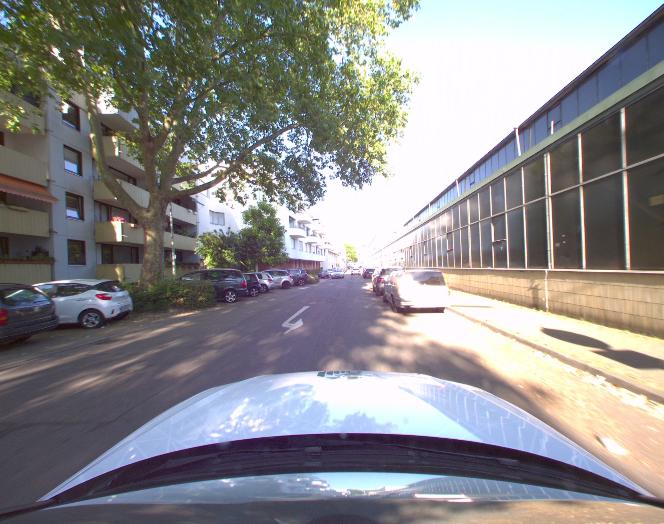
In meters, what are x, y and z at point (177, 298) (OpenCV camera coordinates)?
(-6.47, 1.51, 11.59)

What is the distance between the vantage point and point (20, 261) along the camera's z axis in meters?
13.7

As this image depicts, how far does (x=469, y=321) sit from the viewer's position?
7.20 metres

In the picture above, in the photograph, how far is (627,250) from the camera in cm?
515

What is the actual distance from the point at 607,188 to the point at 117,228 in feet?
76.7

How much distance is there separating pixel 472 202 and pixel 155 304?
13814mm

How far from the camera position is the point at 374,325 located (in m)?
6.99

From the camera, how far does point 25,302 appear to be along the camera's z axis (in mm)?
6354

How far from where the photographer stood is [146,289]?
11.6 metres

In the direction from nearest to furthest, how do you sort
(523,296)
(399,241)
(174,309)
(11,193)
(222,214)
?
1. (523,296)
2. (174,309)
3. (11,193)
4. (399,241)
5. (222,214)

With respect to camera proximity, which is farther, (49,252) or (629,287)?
(49,252)

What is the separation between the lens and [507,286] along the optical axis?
9077mm

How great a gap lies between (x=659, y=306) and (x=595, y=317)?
1.30 metres

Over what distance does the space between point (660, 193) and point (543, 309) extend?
370cm

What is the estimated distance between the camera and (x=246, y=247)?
27.8m

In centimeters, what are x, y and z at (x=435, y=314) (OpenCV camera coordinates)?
(322, 162, 840)

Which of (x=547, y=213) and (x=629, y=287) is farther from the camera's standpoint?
(x=547, y=213)

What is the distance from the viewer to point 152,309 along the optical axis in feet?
36.0

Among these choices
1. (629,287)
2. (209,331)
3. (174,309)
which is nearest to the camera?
(629,287)

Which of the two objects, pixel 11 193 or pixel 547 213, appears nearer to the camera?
pixel 547 213

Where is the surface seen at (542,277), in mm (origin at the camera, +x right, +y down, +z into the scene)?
(5755, 415, 7373)

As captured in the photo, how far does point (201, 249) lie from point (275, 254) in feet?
27.3

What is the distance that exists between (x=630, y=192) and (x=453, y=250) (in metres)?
9.31
